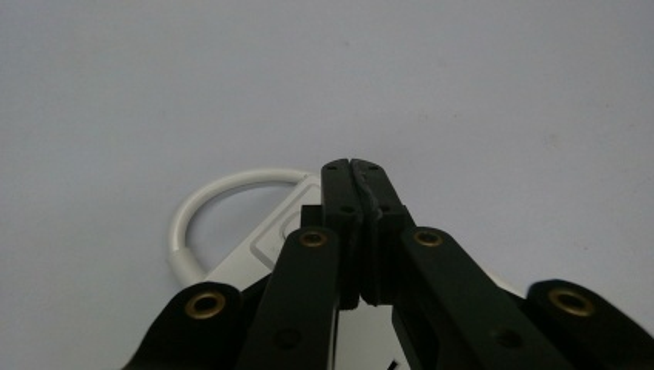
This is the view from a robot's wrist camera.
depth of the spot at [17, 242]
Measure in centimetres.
Roughly 14.5 centimetres from the viewpoint.
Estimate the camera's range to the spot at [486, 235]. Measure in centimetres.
Estimated at 16.5 centimetres.
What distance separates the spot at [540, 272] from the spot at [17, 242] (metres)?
Approximately 0.237 metres.
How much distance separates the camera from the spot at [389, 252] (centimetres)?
7.9 centimetres or so.
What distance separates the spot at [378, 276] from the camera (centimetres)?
Its depth is about 7.9 centimetres.
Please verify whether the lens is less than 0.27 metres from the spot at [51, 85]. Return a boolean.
True
